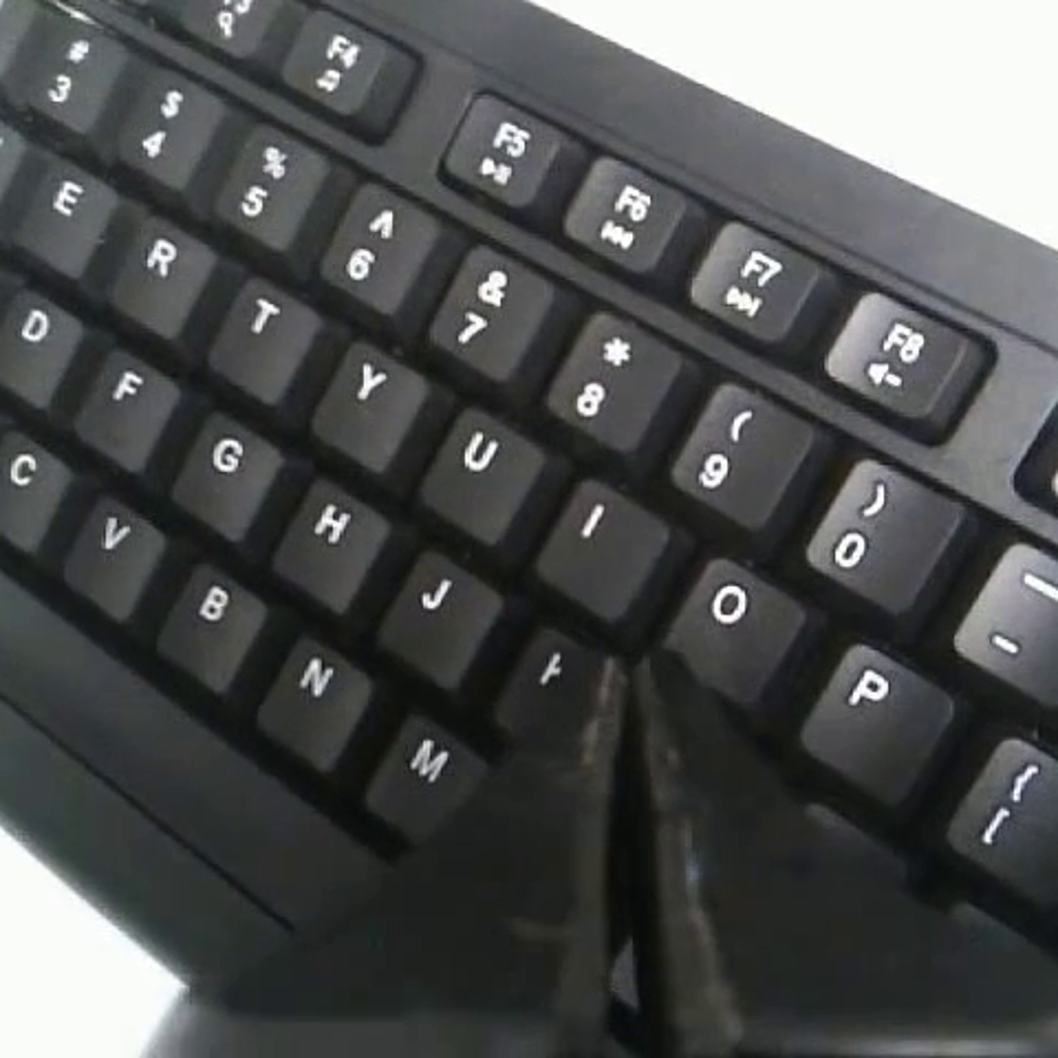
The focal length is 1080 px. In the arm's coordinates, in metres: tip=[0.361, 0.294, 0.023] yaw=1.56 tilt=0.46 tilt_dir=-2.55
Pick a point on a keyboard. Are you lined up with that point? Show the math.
Keyboard: at (391, 362)
Going straight down, the gripper lands at: (656, 758)
Offset right in the picture ≈ -0.039 m
Offset up in the picture ≈ 0.051 m
Picture right, in the arm's axes = (cos(yaw), sin(yaw)) = (cos(1.56), sin(1.56)) = (0.011, 1.000)
Picture up, in the arm's axes = (-sin(yaw), cos(yaw)) = (-1.000, 0.011)
Move = offset right · picture right + offset up · picture up = -0.039 · (0.011, 1.000) + 0.051 · (-1.000, 0.011) = (-0.051, -0.038) m
New position = tip + move = (0.361, 0.294) + (-0.051, -0.038) = (0.310, 0.256) m
Distance to move = √((-0.051)² + (-0.038)²) = 0.064 m
Lined up (within 0.02 m)? 0.064 ≥ 0.02, so no
